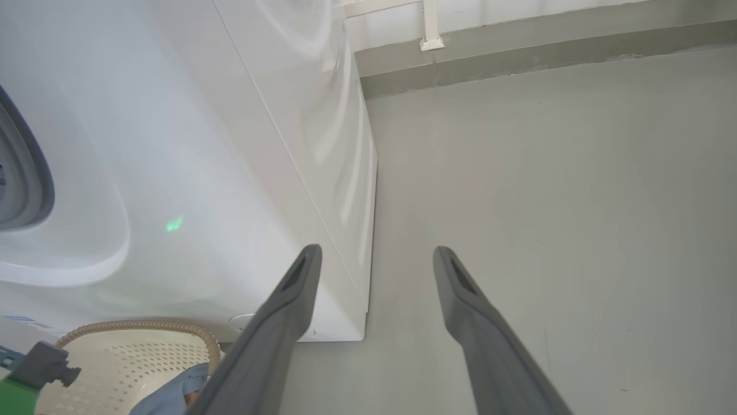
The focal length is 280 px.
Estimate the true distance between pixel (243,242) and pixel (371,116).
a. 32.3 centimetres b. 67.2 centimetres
b.
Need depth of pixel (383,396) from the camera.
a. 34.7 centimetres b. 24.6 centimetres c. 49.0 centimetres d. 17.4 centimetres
a.
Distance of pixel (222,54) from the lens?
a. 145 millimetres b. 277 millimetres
a.
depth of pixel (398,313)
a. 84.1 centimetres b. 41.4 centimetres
b.
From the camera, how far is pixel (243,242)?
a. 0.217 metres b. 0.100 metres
a.
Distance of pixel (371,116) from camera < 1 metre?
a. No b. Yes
b.
